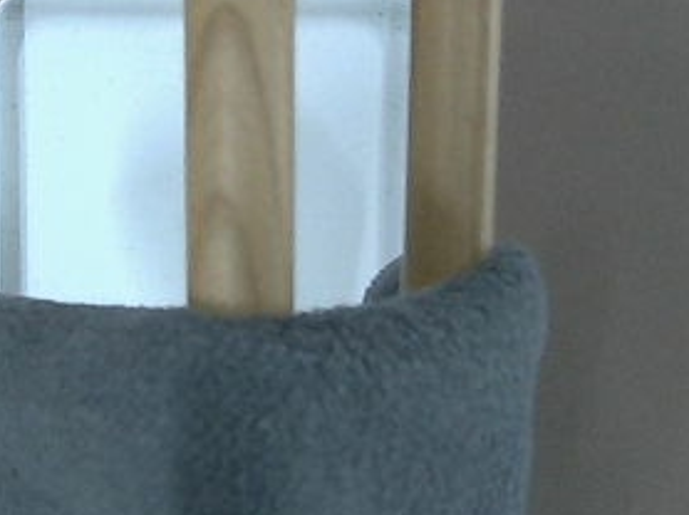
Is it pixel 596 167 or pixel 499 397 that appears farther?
pixel 596 167

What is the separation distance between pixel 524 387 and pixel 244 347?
0.146 ft

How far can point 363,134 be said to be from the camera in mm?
292

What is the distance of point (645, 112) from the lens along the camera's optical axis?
1.027 feet

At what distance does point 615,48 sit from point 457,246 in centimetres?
14.4

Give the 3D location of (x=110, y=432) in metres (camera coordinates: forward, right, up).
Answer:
(0.163, -0.033, -0.025)

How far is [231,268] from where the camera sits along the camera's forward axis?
15.4 centimetres

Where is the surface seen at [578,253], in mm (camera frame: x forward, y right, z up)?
(315, 61, 1)

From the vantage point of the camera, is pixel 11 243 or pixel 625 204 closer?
pixel 11 243

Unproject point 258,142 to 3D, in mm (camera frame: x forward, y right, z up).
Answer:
(147, -11, 15)

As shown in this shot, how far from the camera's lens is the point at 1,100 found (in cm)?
26.5

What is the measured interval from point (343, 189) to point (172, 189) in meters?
0.044

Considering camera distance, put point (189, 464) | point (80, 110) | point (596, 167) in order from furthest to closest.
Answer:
point (596, 167) > point (80, 110) > point (189, 464)

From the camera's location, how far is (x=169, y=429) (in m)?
0.158

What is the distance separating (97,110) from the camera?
27.2 centimetres

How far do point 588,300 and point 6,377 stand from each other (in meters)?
0.184

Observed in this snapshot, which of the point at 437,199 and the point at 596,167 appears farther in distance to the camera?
the point at 596,167

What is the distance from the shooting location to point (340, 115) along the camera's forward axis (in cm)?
28.9

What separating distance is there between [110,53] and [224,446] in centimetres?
14.2

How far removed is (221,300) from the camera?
0.516ft

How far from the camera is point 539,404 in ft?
1.048

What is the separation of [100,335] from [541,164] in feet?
0.562

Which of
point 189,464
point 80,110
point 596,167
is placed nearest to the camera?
point 189,464
